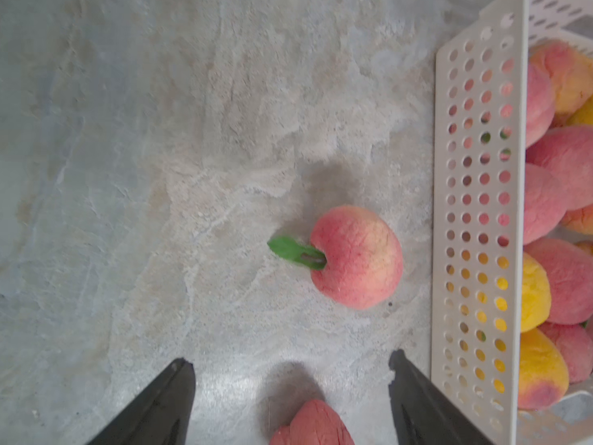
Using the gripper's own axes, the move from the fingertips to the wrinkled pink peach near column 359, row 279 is 0.039 m right, 0.021 m down and 0.068 m forward.
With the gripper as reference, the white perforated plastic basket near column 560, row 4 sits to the right.
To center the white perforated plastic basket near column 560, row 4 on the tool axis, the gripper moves 0.201 m right and 0.127 m up.
